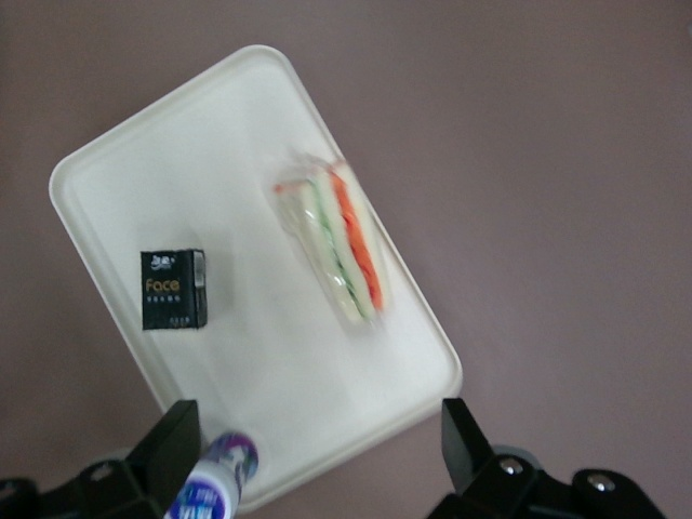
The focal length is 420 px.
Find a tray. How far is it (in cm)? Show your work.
Location: (275, 370)
Opposite edges: (151, 105), (352, 456)
Apparent size = √((352 − 151)² + (456 − 105)²) = 404 px
Real size ≈ 39.2 cm
Depth = focal length × real size / apparent size = 420 × 39.2 / 404 = 40.8 cm
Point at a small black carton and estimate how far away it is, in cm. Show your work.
Location: (174, 275)
Opposite edges: (173, 251), (175, 328)
Apparent size = √((175 − 173)² + (328 − 251)²) = 77 px
Real size ≈ 6.9 cm
Depth = focal length × real size / apparent size = 420 × 6.9 / 77 = 37.6 cm
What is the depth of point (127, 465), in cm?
10.3
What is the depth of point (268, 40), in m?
0.404
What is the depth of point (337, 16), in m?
0.400
